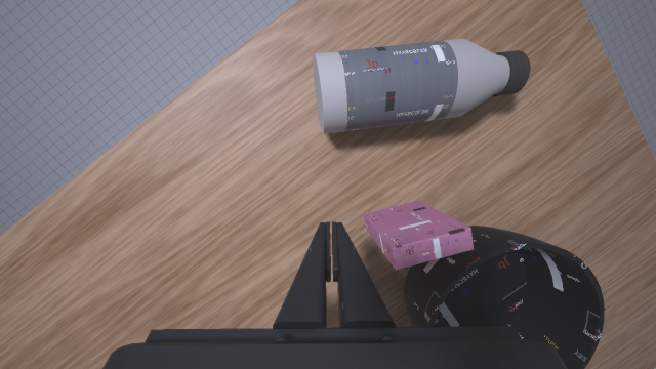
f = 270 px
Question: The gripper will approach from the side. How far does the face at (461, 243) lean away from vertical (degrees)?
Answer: 90 deg.

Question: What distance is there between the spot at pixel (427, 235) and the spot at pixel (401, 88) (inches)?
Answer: 3.6 in.

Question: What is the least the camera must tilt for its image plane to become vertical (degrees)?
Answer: 79 deg.

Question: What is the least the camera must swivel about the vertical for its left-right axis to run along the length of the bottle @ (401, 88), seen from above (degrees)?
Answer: 7 deg.

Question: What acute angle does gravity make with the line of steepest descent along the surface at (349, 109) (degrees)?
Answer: 59 deg.

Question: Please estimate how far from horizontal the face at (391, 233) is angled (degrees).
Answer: 90 deg.

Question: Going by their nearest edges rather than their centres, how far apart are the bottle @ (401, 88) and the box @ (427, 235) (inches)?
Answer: 2.6 in.

